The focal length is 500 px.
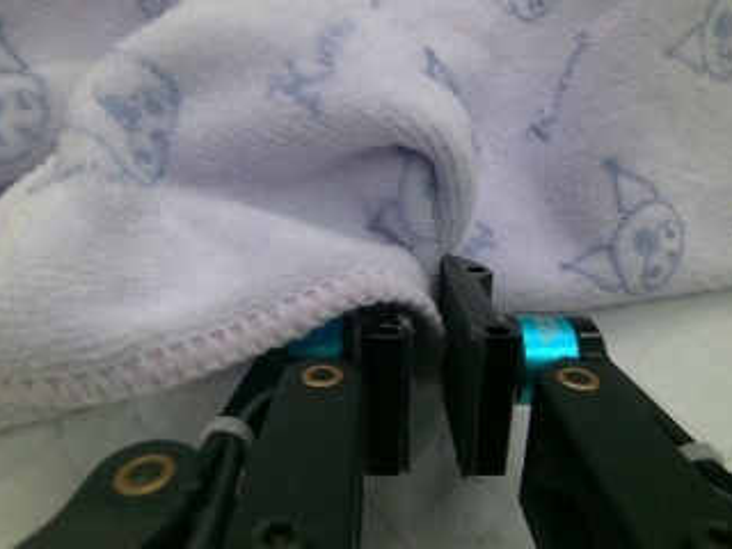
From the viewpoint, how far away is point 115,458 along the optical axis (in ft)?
0.193

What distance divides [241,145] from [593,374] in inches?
2.76

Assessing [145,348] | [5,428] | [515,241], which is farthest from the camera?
[515,241]

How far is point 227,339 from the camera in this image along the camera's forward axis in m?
0.080

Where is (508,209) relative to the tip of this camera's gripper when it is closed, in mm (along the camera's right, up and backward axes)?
(27, 25, -18)

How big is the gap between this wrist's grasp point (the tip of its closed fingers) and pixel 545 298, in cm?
3.8

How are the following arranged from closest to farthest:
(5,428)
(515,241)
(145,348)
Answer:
(145,348), (5,428), (515,241)

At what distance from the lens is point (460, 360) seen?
85 millimetres

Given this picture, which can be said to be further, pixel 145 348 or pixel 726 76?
pixel 726 76

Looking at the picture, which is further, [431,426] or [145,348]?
[431,426]

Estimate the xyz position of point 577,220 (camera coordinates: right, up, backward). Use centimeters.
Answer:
(5.7, 1.5, -13.4)

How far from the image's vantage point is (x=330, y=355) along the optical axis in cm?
8.7

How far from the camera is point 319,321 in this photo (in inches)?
3.29

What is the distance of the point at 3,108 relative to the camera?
0.331ft

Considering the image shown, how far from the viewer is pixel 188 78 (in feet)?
0.294

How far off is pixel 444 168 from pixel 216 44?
0.049 meters

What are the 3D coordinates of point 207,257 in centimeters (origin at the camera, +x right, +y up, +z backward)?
(-2.7, 0.3, -8.5)

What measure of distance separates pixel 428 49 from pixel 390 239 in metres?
0.062

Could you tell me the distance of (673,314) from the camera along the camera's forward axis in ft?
0.478

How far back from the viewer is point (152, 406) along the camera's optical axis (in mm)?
104

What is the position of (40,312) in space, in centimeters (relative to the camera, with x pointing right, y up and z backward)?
(-4.8, -0.6, -7.4)

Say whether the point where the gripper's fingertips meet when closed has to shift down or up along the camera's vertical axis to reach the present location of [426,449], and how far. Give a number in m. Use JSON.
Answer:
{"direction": "down", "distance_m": 0.029}

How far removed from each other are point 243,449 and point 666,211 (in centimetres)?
12.8

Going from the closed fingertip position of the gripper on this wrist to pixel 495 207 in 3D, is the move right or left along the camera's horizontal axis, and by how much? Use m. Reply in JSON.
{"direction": "right", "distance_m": 0.023}

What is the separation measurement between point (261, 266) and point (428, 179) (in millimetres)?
41

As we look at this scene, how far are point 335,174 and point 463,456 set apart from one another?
0.057 m

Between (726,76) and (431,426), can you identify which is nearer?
(431,426)
